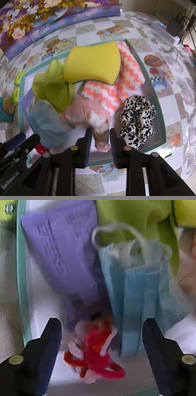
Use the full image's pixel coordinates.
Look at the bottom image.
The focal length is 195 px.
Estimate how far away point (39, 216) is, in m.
0.147
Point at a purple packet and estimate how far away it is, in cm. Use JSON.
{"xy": [63, 245], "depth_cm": 14.2}
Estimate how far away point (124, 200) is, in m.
0.158
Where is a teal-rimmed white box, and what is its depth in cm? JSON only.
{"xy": [23, 258], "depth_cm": 14.3}
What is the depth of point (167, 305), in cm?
13.7
